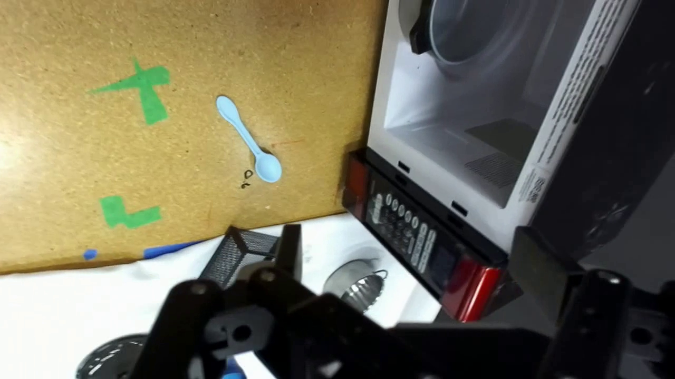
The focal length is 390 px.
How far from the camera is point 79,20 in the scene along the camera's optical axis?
33.3 cm

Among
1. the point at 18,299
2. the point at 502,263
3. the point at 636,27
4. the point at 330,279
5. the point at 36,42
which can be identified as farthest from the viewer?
the point at 330,279

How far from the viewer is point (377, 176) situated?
521mm

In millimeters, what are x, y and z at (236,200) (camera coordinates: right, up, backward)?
(-136, -13, -525)

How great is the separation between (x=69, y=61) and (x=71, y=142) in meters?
0.08

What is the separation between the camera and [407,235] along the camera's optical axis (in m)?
0.49

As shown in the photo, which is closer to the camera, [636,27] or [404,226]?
[636,27]

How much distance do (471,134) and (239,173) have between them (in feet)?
1.06

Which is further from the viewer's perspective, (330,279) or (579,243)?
(330,279)

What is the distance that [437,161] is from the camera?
0.47m

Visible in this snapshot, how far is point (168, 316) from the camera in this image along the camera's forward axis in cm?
9.6

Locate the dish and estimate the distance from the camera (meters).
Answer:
[463,29], 0.453 meters

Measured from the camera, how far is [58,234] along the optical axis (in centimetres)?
42.3

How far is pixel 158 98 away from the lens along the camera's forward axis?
402mm

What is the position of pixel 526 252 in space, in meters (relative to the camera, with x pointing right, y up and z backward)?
(0.073, -0.024, -0.150)

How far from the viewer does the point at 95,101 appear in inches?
14.66

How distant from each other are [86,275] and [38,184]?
13.1cm

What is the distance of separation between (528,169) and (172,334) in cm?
35.4
